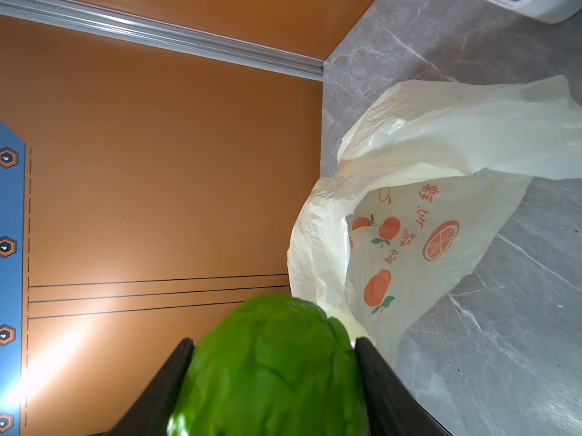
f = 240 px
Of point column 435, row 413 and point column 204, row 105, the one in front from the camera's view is point column 435, row 413.
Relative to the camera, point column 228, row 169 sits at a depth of 28.3 inches.
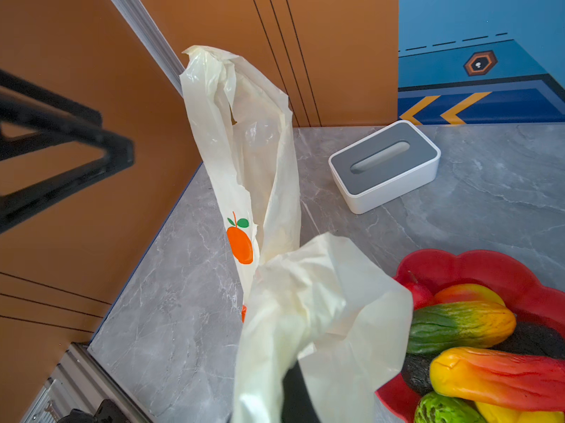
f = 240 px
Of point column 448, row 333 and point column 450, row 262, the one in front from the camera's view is point column 448, row 333.
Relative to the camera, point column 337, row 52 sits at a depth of 20.1 inches.
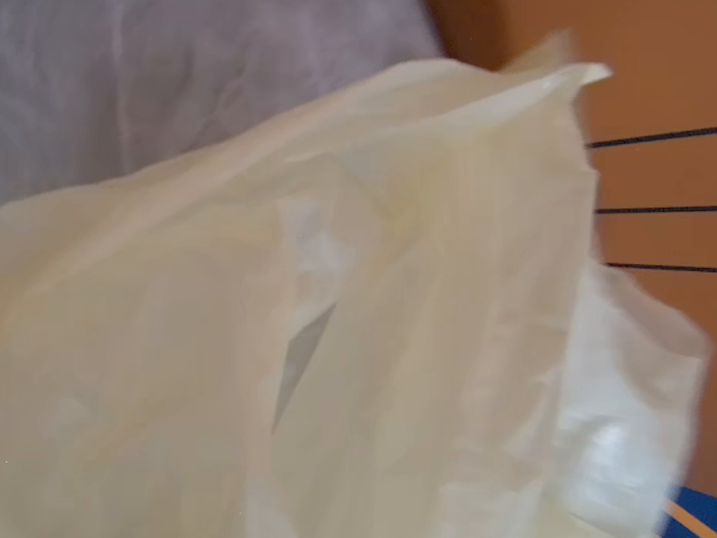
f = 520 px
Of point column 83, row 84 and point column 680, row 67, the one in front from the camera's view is point column 83, row 84.
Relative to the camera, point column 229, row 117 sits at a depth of 7.6 inches.
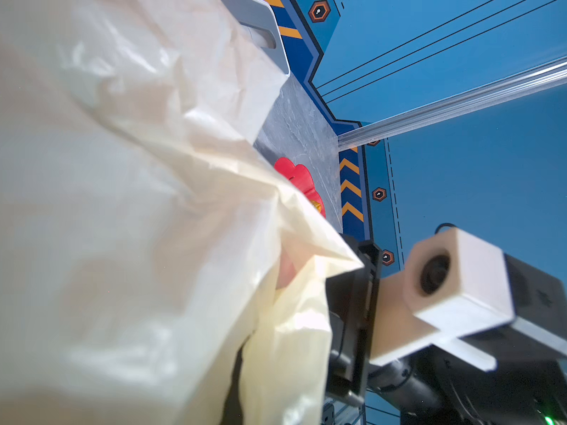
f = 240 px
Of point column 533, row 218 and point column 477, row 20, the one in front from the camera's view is point column 477, row 20.
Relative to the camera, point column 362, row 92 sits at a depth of 29.5 inches.
